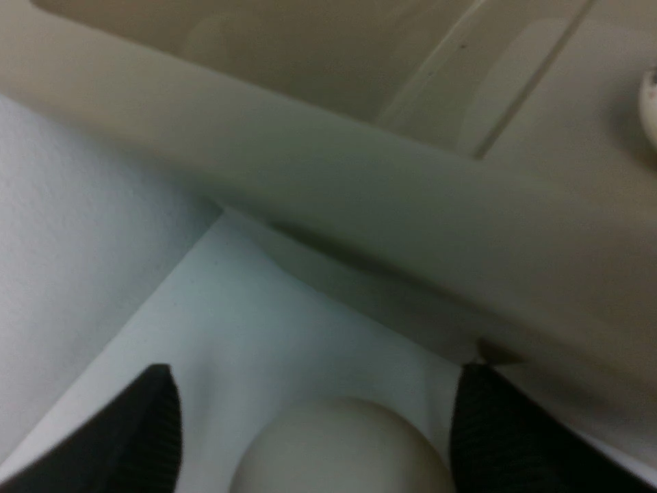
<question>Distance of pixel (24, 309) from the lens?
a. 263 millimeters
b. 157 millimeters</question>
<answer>b</answer>
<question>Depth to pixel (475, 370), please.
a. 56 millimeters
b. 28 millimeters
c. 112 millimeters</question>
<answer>c</answer>
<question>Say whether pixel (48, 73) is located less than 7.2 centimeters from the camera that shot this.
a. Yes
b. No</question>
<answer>b</answer>
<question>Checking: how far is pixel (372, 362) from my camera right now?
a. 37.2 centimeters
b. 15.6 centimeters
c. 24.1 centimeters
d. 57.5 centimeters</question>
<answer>b</answer>
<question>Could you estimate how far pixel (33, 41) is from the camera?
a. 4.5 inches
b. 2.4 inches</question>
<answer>a</answer>
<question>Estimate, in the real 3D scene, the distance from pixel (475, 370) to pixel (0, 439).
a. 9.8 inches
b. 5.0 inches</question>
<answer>b</answer>
